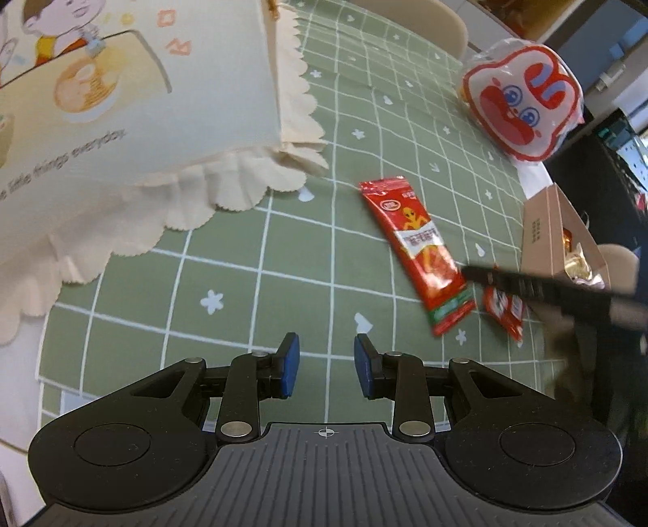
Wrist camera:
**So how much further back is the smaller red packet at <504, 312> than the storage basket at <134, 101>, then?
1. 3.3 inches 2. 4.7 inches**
2

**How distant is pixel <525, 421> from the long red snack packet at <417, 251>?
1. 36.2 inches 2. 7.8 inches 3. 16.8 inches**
2

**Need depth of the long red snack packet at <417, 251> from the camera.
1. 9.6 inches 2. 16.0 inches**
1

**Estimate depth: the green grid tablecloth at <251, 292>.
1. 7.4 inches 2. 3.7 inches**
1

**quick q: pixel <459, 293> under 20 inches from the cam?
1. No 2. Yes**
2

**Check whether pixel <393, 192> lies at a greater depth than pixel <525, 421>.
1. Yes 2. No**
1

